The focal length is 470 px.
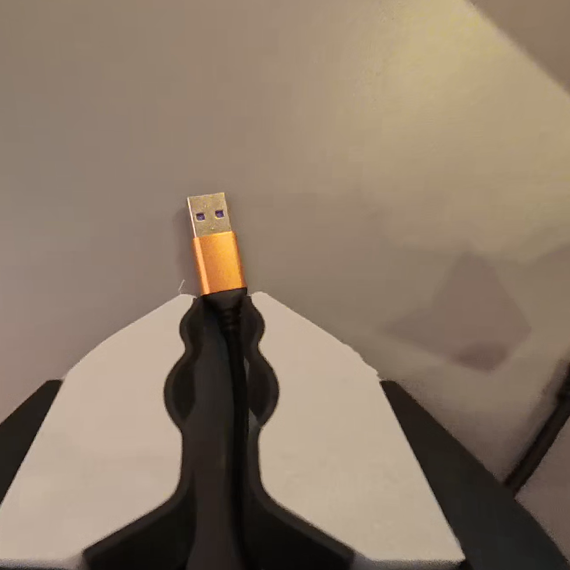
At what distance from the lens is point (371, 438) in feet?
0.27

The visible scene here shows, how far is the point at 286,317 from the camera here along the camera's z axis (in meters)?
0.12

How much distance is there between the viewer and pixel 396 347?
0.16 m

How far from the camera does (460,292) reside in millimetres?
169

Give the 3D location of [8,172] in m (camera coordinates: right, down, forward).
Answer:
(-0.083, -0.032, 0.134)

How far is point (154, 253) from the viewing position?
0.468 feet

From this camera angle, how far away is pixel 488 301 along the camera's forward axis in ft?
0.56

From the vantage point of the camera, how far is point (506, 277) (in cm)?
17.5

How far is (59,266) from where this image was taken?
13.4 centimetres

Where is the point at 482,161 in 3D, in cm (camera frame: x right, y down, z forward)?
(6.5, -3.9, 17.7)

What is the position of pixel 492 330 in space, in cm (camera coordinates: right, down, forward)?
(6.8, 1.9, 17.1)

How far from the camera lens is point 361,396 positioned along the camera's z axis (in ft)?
0.30
